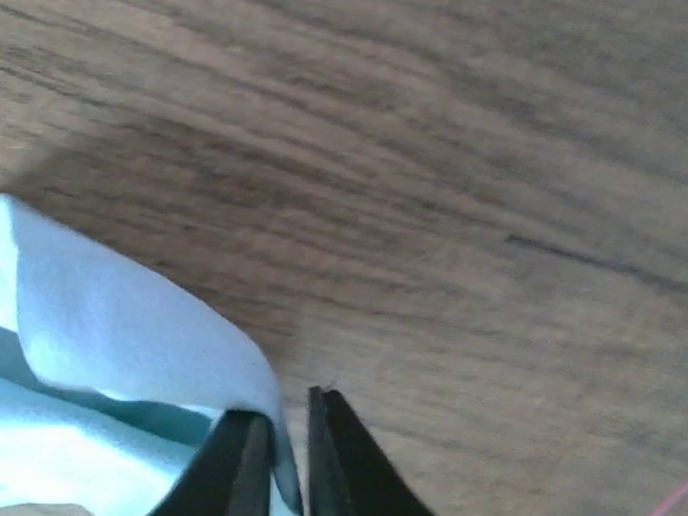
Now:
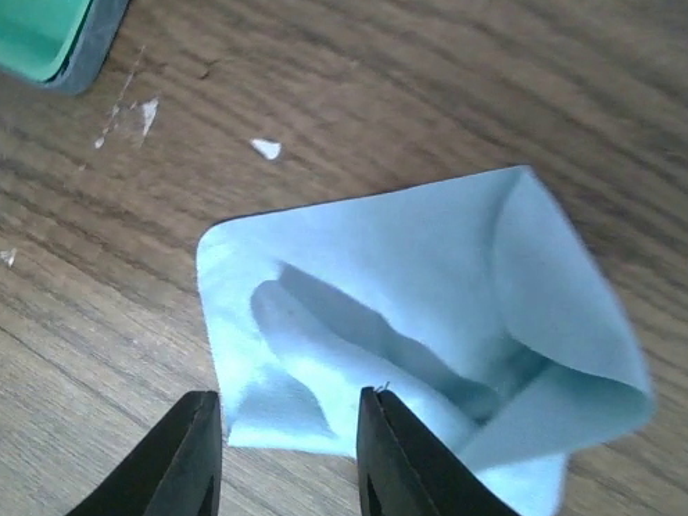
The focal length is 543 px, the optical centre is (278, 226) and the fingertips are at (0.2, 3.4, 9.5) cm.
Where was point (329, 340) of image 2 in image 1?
out of view
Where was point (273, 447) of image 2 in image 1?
out of view
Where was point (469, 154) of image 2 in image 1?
[78, 126]
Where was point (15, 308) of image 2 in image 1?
out of view
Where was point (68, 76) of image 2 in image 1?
out of view
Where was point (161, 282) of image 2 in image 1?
out of view
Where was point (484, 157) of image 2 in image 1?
[96, 124]
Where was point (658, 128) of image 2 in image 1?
[273, 50]
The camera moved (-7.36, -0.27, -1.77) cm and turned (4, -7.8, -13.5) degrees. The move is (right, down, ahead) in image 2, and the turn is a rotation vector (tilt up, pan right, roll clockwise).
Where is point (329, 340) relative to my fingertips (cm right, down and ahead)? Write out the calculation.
Same point in image 1: out of view, so can't triangulate
Estimated depth ~ 14.2 cm
Right of the camera = (x - centre x) * depth / focal length = (329 - 278) * 14.2 / 543 = 1.3 cm
Down from the camera = (y - centre y) * depth / focal length = (340 - 226) * 14.2 / 543 = 3.0 cm
From the fingertips = (right, down, depth) - fingertips = (1.3, 3.0, 14.2) - (0.2, 3.4, 9.5) = (1.1, -0.4, 4.7) cm
Between the fingers? no
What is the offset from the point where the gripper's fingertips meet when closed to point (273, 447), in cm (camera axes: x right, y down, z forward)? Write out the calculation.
Same point in image 1: out of view, so can't triangulate
Estimated depth ~ 15.2 cm
Right of the camera = (x - centre x) * depth / focal length = (273 - 278) * 15.2 / 543 = -0.1 cm
Down from the camera = (y - centre y) * depth / focal length = (447 - 226) * 15.2 / 543 = 6.2 cm
From the fingertips = (right, down, depth) - fingertips = (-0.1, 6.2, 15.2) - (0.2, 3.4, 9.5) = (-0.3, 2.8, 5.7) cm
Between the fingers? no
